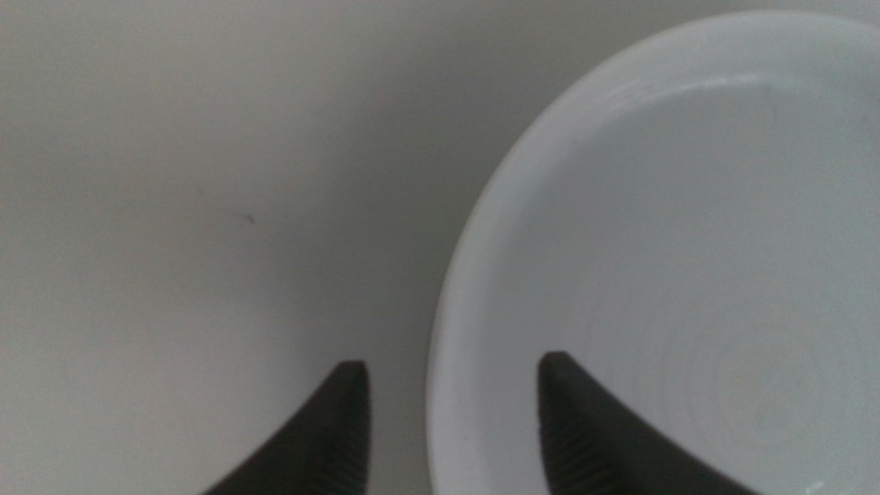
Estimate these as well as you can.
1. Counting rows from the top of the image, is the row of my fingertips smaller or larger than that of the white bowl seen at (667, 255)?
Larger
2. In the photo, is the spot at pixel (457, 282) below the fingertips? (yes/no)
No
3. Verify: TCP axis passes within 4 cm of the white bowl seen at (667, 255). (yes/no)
No
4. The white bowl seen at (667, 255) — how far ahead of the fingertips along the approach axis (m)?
0.061
